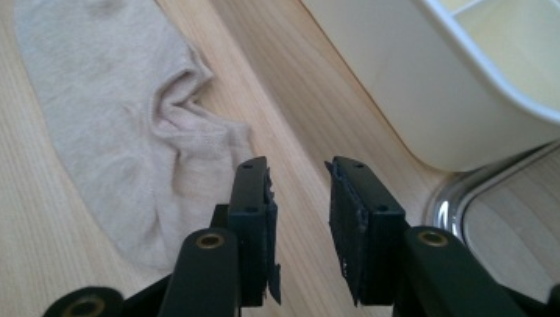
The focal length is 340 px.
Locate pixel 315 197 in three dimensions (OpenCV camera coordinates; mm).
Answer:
(17, 19, 164)

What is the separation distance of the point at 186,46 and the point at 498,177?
0.175 m

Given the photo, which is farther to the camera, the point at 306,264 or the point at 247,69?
the point at 247,69

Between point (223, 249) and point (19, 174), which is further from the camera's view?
point (19, 174)

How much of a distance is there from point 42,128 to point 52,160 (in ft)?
0.061

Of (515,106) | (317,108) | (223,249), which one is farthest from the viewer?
(317,108)

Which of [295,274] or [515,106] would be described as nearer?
[515,106]

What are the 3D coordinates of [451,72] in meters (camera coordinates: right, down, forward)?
(0.054, -0.027, 0.108)

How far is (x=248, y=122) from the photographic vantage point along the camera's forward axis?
0.174 meters

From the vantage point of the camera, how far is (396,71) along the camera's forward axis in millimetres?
138

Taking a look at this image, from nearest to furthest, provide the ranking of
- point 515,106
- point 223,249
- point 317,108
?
point 223,249
point 515,106
point 317,108

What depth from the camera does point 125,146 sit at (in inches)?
6.66

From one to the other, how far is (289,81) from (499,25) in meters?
0.121

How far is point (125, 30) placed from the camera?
0.188 m

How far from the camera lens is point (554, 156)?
0.564 feet

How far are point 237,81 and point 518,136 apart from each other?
12.6cm

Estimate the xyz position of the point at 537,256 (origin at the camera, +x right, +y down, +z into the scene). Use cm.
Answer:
(11.9, 4.5, 15.8)

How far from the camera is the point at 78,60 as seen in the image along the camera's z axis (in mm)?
183

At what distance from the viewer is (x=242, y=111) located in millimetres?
175

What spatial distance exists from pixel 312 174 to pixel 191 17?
0.113 metres

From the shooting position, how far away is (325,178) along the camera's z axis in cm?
16.6

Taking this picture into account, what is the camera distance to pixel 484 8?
188 mm

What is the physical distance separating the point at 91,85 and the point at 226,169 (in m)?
0.088
